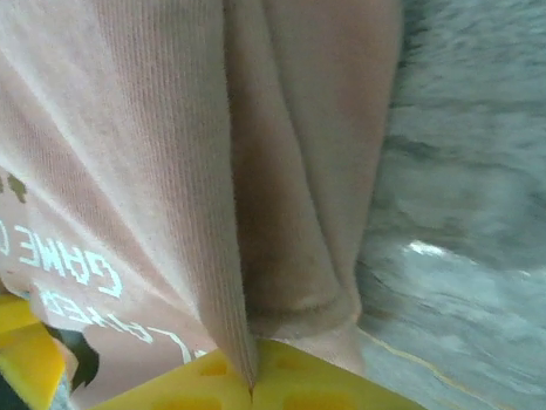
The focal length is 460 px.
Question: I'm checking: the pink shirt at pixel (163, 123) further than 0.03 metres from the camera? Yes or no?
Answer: yes

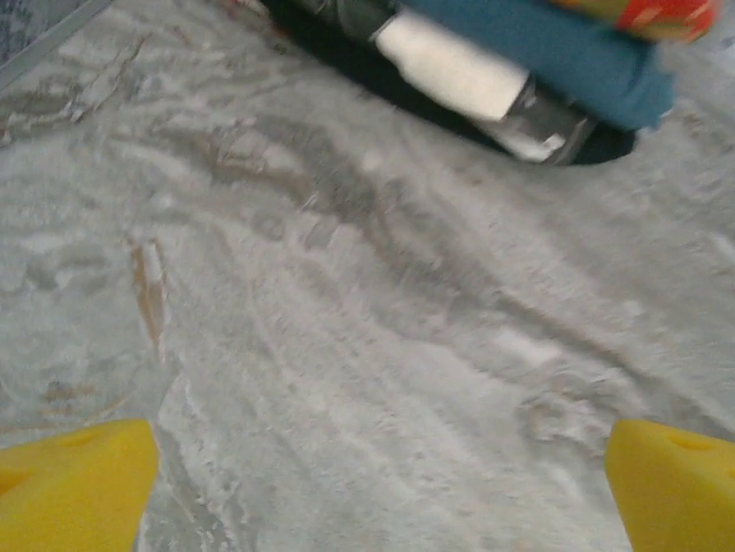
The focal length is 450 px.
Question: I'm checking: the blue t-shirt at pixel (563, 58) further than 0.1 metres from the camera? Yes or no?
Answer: yes

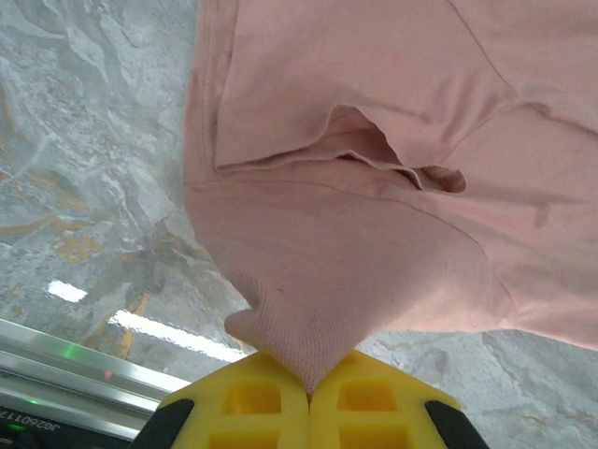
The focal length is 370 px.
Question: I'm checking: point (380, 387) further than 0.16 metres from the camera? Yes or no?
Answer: no

